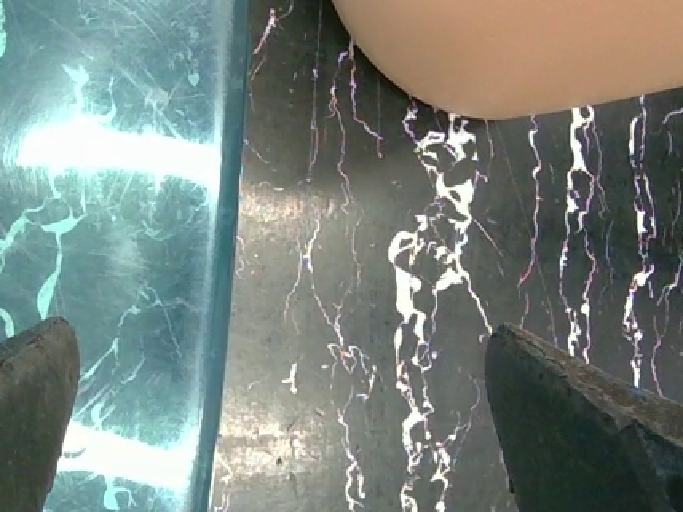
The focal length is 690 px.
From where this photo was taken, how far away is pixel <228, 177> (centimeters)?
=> 35.2 cm
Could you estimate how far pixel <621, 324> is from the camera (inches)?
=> 19.1 in
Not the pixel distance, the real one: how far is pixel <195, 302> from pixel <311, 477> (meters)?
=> 0.116 m
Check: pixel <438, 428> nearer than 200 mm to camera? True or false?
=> false
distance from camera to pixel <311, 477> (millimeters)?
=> 372 mm
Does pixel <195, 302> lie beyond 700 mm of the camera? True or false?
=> false
